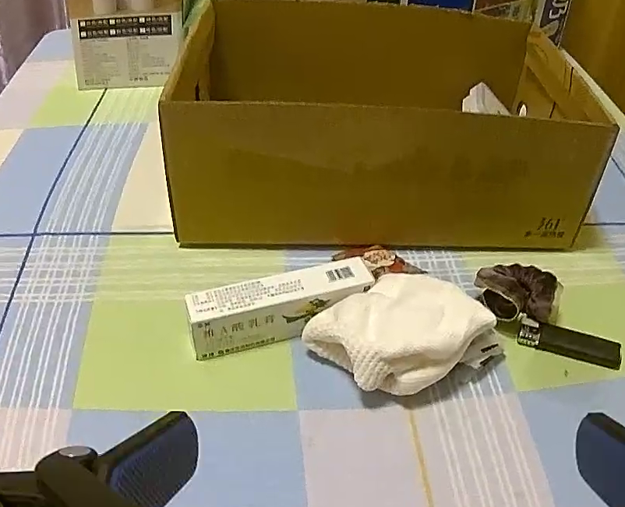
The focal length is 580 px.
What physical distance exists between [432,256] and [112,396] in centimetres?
27.3

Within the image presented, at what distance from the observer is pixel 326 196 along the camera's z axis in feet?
1.427

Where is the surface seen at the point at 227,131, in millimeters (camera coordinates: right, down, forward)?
(-59, -84, 393)

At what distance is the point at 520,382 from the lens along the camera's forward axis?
0.379 metres

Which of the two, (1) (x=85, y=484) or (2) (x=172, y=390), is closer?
(1) (x=85, y=484)

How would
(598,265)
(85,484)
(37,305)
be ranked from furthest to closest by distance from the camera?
(598,265)
(37,305)
(85,484)

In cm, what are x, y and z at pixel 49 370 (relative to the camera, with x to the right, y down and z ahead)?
(-18.5, 7.8, 37.1)

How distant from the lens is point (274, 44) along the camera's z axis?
56.4 centimetres

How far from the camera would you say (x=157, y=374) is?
0.376 metres

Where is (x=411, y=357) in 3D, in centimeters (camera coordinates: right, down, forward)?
(5.9, 6.2, 33.9)

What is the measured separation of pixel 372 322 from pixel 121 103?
433 mm

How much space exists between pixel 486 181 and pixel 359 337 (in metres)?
0.168

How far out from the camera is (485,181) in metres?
0.427

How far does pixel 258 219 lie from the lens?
45.0cm

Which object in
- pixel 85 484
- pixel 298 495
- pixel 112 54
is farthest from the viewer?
pixel 112 54

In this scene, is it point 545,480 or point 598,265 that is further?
point 598,265

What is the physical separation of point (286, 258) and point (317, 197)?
0.060 metres

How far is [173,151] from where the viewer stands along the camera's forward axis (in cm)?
40.4

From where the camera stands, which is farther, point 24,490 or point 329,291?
point 329,291

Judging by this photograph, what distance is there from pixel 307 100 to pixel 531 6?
0.350 meters

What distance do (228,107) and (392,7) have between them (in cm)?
25.2

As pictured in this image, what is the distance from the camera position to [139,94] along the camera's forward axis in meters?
0.647

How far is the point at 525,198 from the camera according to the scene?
17.27 inches
